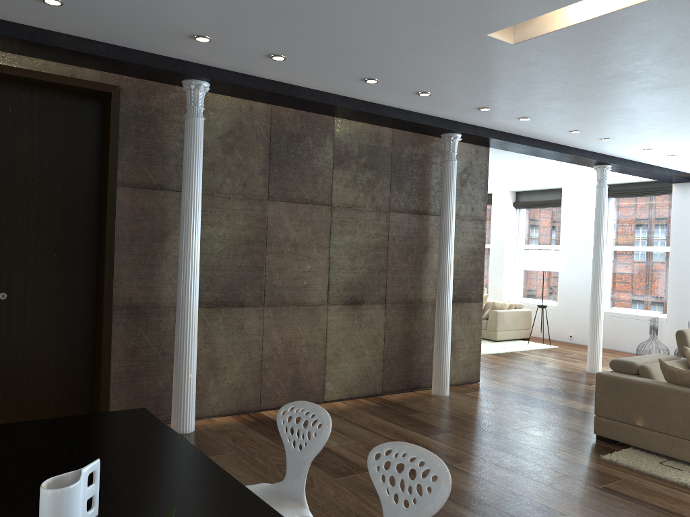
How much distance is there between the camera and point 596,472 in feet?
14.3

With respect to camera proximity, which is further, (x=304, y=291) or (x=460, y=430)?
(x=304, y=291)

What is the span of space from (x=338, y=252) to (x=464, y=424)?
206 cm

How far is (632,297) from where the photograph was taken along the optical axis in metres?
10.7

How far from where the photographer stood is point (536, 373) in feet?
26.6

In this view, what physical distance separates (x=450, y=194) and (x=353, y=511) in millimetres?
3908

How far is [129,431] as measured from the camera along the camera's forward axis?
8.41 feet

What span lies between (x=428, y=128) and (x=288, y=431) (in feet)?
14.3

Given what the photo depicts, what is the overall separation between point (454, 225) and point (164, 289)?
3224 mm

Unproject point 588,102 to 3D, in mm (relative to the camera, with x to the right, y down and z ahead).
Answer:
(2224, -1424, 5456)

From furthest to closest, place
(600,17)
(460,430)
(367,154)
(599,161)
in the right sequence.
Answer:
1. (599,161)
2. (367,154)
3. (460,430)
4. (600,17)

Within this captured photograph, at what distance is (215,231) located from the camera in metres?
5.34

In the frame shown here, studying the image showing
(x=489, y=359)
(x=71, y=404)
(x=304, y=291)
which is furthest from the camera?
(x=489, y=359)

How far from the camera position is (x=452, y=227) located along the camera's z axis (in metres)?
6.60

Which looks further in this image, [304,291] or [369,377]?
[369,377]

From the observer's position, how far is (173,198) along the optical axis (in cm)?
511

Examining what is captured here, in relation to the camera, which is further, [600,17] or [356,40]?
[356,40]

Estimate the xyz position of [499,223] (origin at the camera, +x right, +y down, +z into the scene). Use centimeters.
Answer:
(331, -76, 1278)

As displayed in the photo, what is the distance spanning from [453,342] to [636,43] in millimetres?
4017

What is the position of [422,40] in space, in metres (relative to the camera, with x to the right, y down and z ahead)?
(0.53, -1.48, 4.04)

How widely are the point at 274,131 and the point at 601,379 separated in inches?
145

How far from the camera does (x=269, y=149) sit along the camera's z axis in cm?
562

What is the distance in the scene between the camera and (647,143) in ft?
23.5
